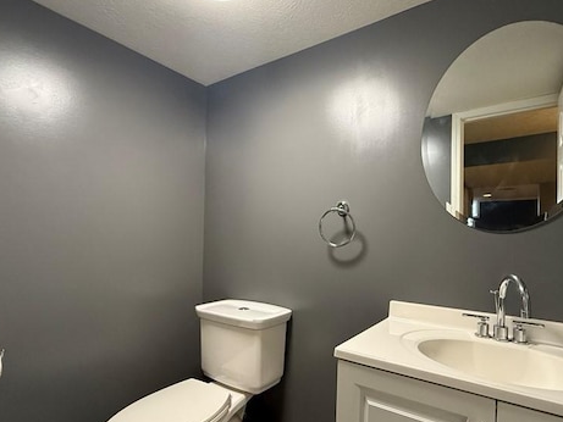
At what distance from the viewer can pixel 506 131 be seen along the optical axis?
1028mm

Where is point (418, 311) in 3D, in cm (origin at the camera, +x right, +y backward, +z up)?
(57, -112, -42)

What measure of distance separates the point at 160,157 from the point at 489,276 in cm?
177

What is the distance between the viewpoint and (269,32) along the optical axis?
154cm

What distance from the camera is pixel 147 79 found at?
1857 millimetres

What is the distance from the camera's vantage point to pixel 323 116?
1.54m

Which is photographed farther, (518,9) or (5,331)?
(5,331)

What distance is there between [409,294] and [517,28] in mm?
1083

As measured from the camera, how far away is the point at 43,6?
60.7 inches

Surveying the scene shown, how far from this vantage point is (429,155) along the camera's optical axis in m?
1.18

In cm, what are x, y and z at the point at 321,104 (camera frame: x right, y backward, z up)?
(22, -155, 53)

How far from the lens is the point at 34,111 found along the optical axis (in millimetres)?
1470

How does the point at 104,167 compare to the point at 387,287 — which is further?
the point at 104,167

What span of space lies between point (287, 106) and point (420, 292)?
118 cm

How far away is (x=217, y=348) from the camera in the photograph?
1512 millimetres

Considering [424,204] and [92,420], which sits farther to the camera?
[92,420]

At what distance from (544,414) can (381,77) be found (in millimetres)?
1336

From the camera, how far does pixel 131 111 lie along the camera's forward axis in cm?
177

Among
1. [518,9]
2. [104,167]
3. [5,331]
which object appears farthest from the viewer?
[104,167]

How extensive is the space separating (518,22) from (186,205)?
6.03 feet

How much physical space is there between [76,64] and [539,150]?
6.66 ft

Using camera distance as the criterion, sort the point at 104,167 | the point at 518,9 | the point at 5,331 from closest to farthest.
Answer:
the point at 518,9
the point at 5,331
the point at 104,167

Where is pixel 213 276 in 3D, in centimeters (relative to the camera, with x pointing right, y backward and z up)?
(-41, -194, -43)
